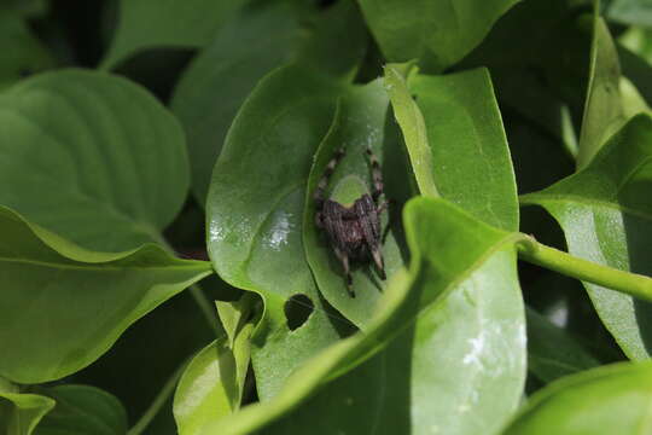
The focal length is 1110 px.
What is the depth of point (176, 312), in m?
0.192
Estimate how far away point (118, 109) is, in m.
0.202
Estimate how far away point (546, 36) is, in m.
0.193
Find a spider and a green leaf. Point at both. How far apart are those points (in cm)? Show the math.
Spider: pixel (353, 218), depth: about 17.1 cm
Green leaf: pixel (272, 216), depth: about 16.5 cm
Difference across the image: about 1.2 cm
Depth difference = 17.1 - 16.5 = 0.6 cm
Straight-line distance = sqrt(difference across the image^2 + depth difference^2) = sqrt(1.2^2 + 0.6^2) = 1.3 cm
